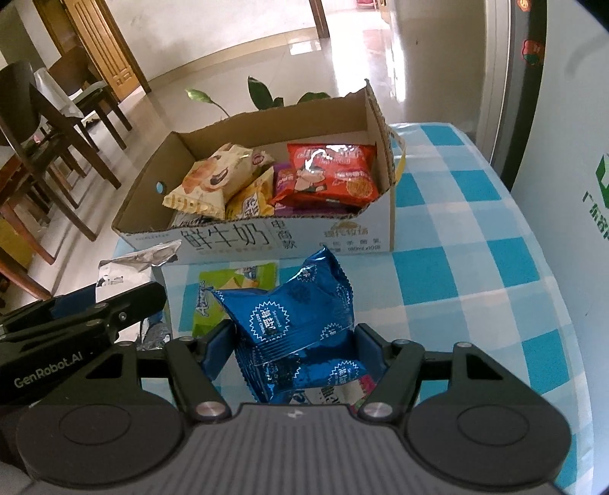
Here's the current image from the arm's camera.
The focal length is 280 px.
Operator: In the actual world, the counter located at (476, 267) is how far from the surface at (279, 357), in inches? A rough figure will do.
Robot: About 9 in.
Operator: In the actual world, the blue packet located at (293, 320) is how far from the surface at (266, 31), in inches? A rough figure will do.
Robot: About 99 in.
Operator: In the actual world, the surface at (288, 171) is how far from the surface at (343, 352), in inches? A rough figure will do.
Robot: About 9 in.
